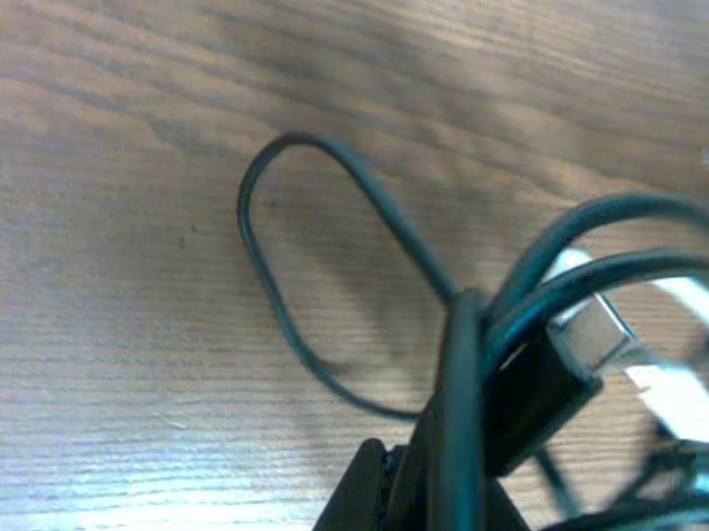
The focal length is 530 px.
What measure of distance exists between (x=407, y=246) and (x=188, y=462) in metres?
0.128

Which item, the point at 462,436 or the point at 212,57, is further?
the point at 212,57

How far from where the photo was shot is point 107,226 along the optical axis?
21.2 cm

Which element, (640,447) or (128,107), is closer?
(128,107)

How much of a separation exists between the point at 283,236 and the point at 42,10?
125 mm

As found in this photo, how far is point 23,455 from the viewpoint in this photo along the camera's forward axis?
194 millimetres

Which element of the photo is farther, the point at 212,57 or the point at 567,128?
the point at 567,128

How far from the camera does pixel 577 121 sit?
0.933ft

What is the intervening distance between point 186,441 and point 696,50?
0.374m

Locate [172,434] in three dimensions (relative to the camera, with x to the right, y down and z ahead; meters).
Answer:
(-0.069, 0.065, 0.207)

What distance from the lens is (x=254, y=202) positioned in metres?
0.229

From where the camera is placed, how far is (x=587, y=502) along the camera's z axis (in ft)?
0.825

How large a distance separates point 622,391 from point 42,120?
0.953ft

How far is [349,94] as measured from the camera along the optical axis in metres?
0.248

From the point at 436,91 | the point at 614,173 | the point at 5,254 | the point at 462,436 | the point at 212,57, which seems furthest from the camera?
the point at 614,173

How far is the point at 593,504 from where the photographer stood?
9.93 inches

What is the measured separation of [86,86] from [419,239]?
0.490 feet

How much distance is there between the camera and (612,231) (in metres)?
0.277

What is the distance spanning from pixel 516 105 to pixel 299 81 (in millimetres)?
115

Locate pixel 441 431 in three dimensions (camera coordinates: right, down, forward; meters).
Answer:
(0.013, 0.024, 0.076)

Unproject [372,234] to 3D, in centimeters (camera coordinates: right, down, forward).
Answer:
(0.9, -1.4, 24.1)

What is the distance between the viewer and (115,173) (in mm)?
216

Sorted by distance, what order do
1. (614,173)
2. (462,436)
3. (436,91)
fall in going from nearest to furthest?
(462,436) → (436,91) → (614,173)
